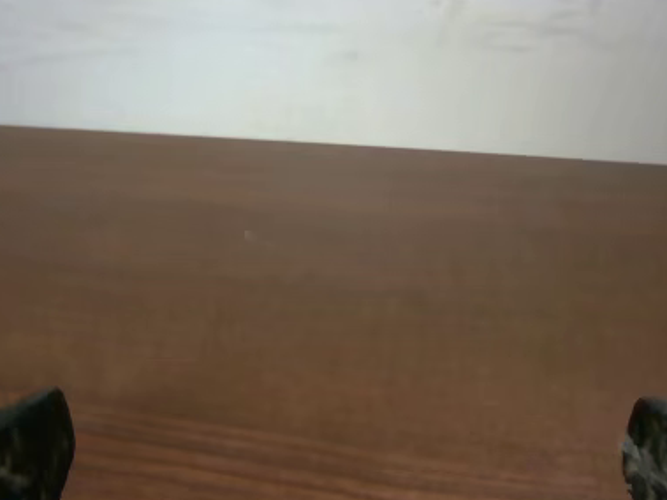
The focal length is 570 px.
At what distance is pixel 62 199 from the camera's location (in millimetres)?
524

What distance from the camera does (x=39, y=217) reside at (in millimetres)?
496

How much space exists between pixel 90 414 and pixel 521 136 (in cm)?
47.7

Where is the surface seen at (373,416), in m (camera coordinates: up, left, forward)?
(-0.090, -0.022, 0.314)

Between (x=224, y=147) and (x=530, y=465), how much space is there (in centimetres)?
45.8

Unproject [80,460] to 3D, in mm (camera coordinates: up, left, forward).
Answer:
(-104, 125, 292)

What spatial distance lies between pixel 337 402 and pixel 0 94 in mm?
573

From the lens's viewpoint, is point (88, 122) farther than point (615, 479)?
Yes

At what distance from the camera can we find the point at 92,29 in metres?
0.599

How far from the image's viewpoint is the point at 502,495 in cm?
27.3

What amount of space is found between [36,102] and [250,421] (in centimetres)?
52.5

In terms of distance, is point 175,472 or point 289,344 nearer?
point 175,472

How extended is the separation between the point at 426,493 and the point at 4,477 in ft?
0.754

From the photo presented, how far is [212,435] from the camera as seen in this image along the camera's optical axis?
0.304 metres

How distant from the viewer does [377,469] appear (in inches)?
11.28

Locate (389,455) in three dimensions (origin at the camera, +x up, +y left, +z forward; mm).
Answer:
(-103, -29, 293)

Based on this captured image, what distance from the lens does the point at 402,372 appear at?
340 millimetres

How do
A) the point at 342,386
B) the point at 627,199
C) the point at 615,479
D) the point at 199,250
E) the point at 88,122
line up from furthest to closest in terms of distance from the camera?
the point at 88,122, the point at 627,199, the point at 199,250, the point at 342,386, the point at 615,479

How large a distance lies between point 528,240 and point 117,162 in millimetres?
411

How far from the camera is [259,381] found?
1.103 feet

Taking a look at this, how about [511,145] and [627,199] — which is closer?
[627,199]

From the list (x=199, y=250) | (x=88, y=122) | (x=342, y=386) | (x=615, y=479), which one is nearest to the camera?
(x=615, y=479)

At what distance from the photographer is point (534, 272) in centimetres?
42.5
